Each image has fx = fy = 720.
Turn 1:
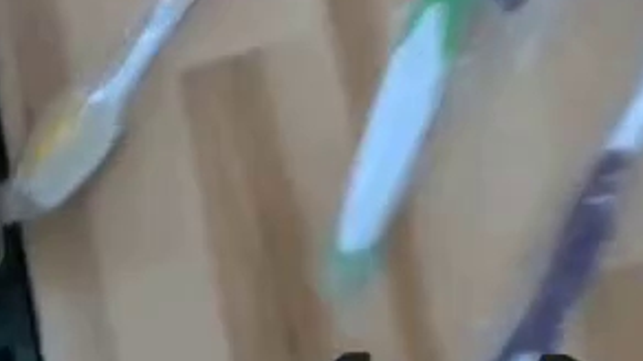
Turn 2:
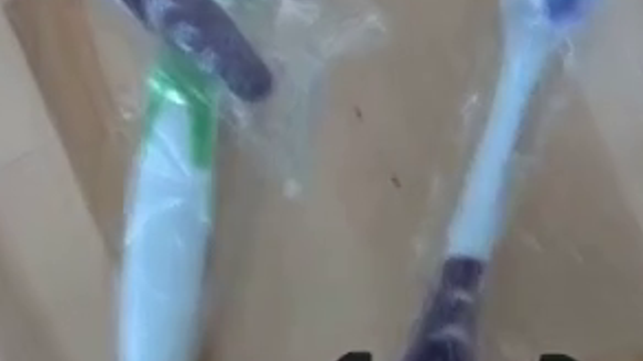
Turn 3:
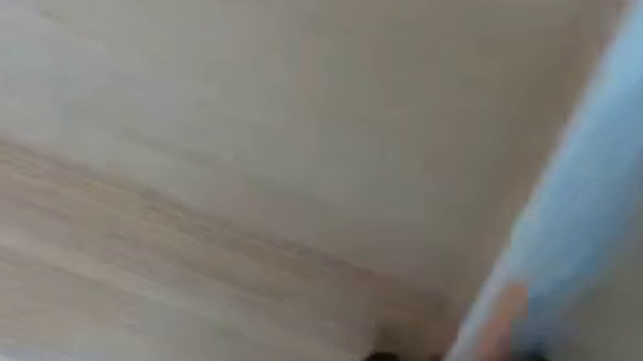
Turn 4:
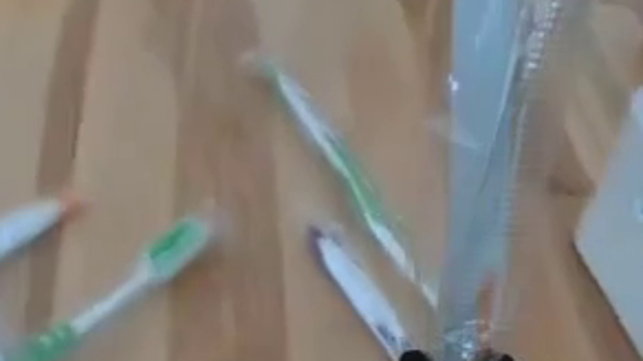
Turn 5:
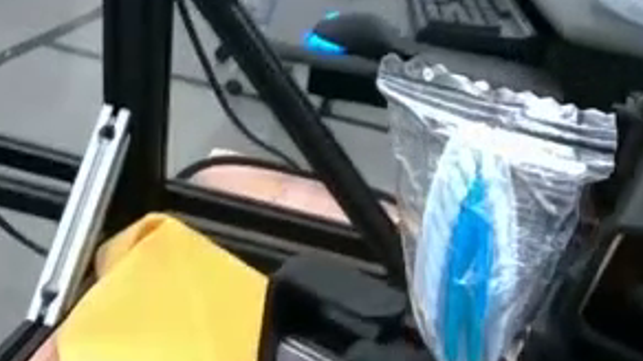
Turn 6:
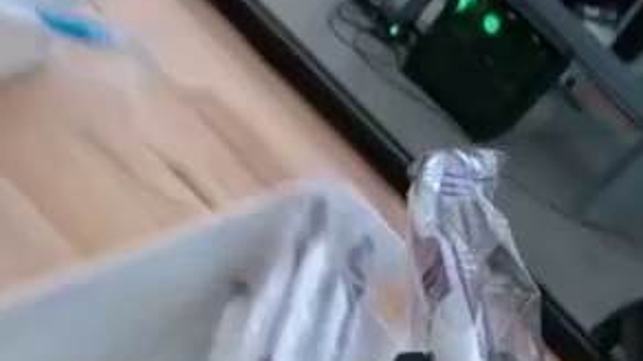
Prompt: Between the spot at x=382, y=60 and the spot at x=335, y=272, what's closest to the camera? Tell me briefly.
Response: The spot at x=335, y=272 sits closer.

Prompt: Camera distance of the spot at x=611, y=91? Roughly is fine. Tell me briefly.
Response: Looks like 3008 mm.

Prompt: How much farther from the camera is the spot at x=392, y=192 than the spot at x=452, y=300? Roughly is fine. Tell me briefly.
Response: Around 373 mm, I think.

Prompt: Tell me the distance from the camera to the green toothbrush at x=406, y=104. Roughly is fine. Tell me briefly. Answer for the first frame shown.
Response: The camera is 173 mm from the green toothbrush at x=406, y=104.

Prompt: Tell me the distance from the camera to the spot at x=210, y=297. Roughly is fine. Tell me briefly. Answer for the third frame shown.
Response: Maybe 92 mm.

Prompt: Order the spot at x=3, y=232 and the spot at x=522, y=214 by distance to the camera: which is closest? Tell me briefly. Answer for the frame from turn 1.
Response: the spot at x=522, y=214

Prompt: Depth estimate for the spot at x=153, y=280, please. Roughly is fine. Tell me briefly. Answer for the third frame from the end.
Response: Approximately 293 mm.

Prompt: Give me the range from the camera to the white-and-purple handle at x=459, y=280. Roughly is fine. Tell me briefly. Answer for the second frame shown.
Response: It's 117 mm away.

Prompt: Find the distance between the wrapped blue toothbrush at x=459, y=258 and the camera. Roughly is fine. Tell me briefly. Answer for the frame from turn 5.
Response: The depth is 94 mm.

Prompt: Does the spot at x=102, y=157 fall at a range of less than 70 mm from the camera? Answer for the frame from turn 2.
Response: No.

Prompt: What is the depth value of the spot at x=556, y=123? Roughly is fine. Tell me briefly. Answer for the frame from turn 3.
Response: It's about 80 mm away.

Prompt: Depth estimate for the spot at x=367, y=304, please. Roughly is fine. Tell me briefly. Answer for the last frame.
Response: Depth: 255 mm.

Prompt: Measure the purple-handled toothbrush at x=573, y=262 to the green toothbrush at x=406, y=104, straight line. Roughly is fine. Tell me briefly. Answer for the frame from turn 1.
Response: About 54 mm apart.

